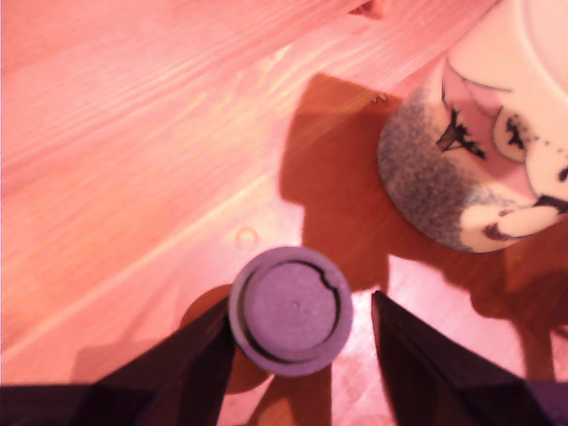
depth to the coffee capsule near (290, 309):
5in
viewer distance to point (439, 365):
3in
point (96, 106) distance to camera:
7in
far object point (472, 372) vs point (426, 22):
point (426, 22)
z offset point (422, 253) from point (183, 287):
1in
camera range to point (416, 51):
9in
